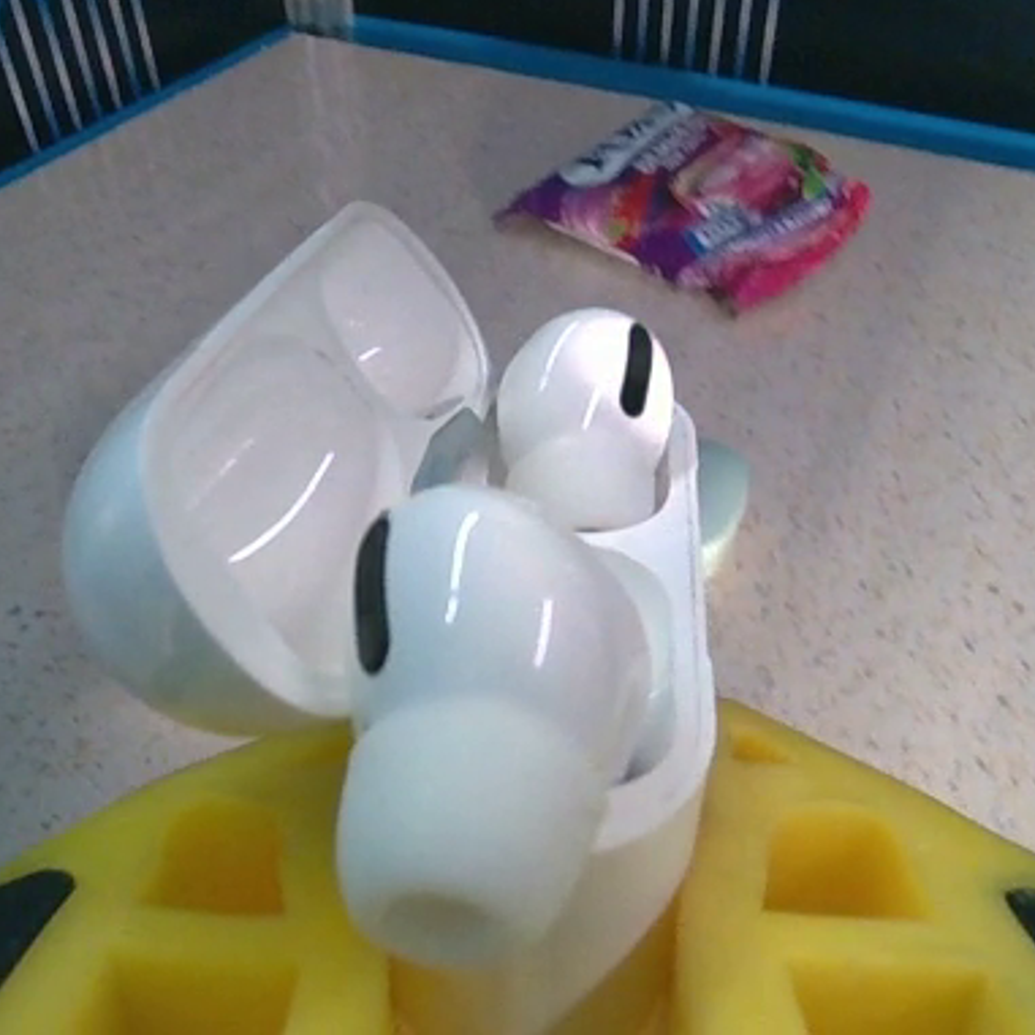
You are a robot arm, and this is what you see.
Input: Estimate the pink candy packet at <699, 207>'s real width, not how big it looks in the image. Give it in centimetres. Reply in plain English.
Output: Width-wise, the pink candy packet at <699, 207> comes in at 13.5cm.
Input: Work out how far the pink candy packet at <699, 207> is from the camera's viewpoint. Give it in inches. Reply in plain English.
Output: The pink candy packet at <699, 207> sits 19.9in from the camera.
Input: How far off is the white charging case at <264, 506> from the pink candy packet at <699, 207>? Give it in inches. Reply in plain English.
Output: The 3D distance between the pink candy packet at <699, 207> and the white charging case at <264, 506> comes to 18.3in.
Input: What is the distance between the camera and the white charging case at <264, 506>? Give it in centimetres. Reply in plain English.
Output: The white charging case at <264, 506> is at a depth of 6.0cm.
